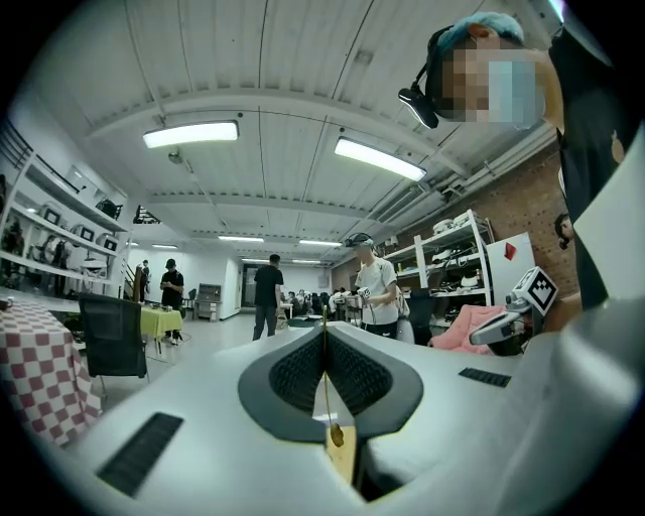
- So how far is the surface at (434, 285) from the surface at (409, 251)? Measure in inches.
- 34.2 in
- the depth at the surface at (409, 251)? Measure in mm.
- 2803 mm
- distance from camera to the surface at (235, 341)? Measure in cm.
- 288.2 cm
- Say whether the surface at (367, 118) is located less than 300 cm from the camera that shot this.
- yes
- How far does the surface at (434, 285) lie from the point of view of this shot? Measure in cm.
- 262.8 cm
